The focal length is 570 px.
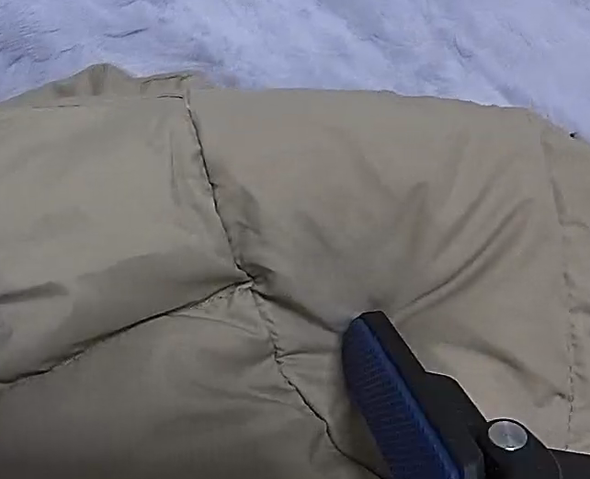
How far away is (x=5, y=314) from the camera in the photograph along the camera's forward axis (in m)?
0.114

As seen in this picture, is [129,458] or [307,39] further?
[307,39]

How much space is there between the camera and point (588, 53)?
455 mm

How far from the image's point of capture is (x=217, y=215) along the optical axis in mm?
137

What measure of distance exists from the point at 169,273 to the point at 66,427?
0.043m

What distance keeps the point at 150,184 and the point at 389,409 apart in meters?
0.078

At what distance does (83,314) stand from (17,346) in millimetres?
17

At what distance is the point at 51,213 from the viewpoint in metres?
0.126

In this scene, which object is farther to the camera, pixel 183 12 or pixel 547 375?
pixel 183 12

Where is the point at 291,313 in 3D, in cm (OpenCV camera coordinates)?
(0.0, 1.7, 13.6)

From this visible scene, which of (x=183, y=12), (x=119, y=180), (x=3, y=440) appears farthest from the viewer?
(x=183, y=12)

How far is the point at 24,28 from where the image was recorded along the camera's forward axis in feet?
0.786

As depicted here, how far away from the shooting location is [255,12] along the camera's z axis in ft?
1.014

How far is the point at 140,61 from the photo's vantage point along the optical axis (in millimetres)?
264

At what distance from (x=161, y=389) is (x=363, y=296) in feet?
0.174

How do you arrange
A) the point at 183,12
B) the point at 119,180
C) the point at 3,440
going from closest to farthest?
the point at 3,440 → the point at 119,180 → the point at 183,12

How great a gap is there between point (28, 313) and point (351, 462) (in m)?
0.081

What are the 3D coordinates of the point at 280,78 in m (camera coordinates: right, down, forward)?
(-0.006, -0.086, 0.299)

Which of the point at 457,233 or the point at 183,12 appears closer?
the point at 457,233

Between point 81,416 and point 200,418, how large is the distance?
2.6cm

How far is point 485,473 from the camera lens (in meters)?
0.078

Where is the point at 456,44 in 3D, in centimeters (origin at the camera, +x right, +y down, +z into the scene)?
(11.9, -13.0, 37.5)

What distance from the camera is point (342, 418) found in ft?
0.420
